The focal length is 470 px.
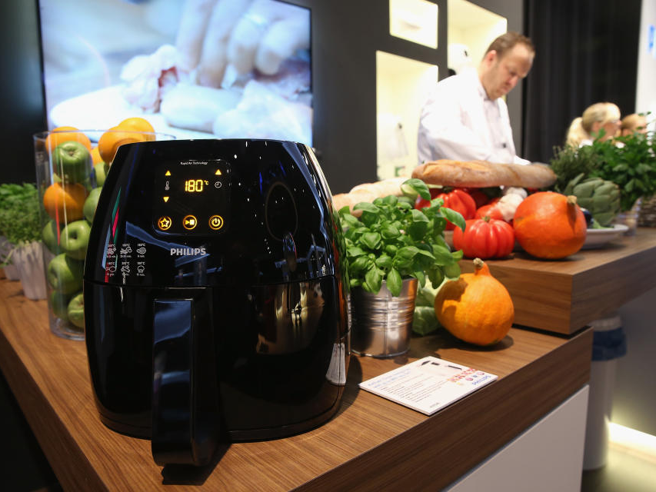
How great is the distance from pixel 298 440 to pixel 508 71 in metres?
2.47

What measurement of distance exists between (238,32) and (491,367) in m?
2.22

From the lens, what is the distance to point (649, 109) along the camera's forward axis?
231 inches

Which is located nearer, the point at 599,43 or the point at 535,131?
the point at 535,131

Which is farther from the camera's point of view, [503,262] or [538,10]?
[538,10]

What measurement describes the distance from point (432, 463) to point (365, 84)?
2825 mm

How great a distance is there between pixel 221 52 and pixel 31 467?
196 centimetres

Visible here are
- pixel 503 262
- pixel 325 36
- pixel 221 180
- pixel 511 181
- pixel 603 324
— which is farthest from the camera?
pixel 325 36

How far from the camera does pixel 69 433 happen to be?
43 cm

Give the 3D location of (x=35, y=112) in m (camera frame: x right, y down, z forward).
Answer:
(-1.13, -0.52, 1.80)

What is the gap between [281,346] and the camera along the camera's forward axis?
0.40 meters

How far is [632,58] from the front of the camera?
17.9 ft

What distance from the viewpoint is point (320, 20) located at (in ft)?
9.00

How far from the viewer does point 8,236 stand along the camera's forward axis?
1.08 meters

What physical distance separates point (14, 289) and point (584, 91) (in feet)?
19.9

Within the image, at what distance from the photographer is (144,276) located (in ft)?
1.27

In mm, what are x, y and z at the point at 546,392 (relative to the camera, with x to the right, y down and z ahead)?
(308, 207, 669)

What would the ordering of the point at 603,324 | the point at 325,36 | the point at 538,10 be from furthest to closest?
1. the point at 538,10
2. the point at 325,36
3. the point at 603,324

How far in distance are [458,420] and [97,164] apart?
0.61m

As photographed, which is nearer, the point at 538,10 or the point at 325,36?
the point at 325,36

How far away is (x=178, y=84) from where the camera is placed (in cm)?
213

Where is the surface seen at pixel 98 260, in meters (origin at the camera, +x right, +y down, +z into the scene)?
(-0.20, 0.01, 0.41)

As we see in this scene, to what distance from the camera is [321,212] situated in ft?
1.44
